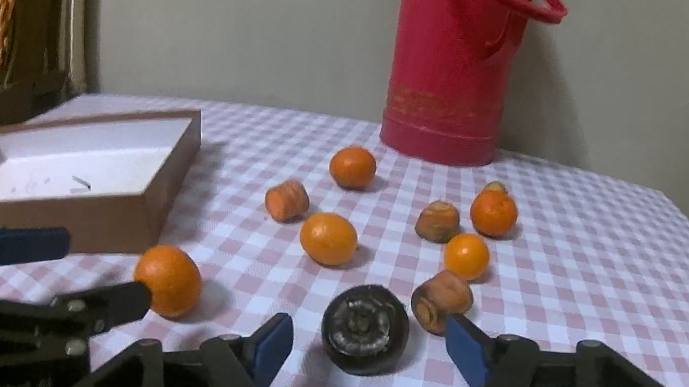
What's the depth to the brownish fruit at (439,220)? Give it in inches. 11 in.
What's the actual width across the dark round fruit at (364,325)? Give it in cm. 4 cm.
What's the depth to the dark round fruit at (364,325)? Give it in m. 0.17 m.
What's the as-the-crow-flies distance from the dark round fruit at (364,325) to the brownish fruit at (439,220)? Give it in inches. 5 in.
